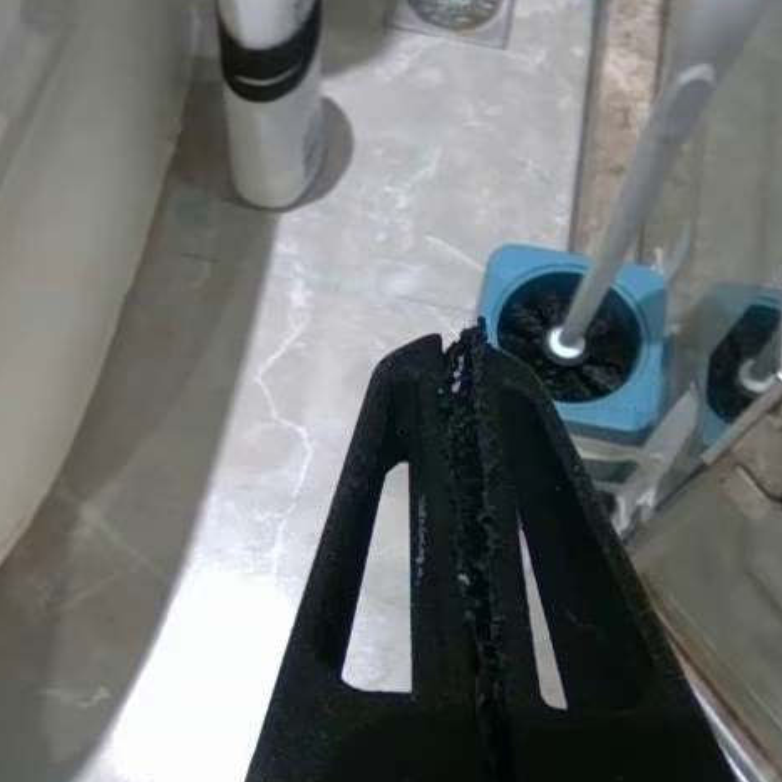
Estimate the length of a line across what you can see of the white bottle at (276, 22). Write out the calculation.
Actual size ≈ 5.3 cm
Opposite edges: (219, 24), (322, 21)
Size in the image = √((322 - 219)² + (24 - 21)²) = 103 px
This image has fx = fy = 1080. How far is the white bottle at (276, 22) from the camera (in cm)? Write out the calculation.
Depth = focal length × actual size / size in the image = 1080 × 5.3 / 103 = 55.6 cm
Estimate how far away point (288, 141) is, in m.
0.623
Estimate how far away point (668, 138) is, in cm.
36.4
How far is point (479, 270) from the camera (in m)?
0.683
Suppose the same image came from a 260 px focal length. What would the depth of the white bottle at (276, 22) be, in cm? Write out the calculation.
Depth = focal length × actual size / size in the image = 260 × 5.3 / 103 = 13.4 cm
